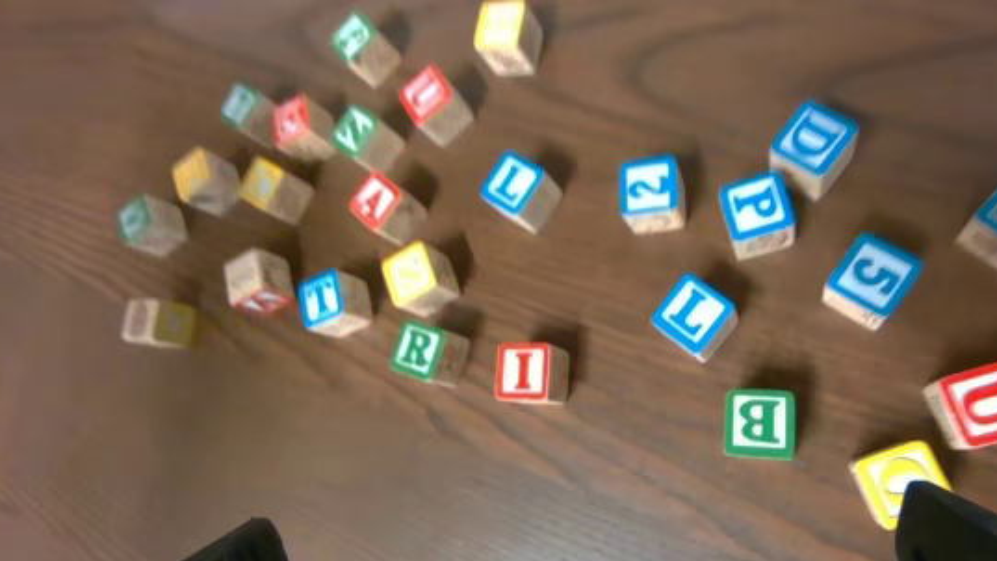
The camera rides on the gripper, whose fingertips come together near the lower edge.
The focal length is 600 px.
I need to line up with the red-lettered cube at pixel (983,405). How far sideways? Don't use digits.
right seventeen centimetres
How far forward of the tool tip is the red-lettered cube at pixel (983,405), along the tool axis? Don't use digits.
fourteen centimetres
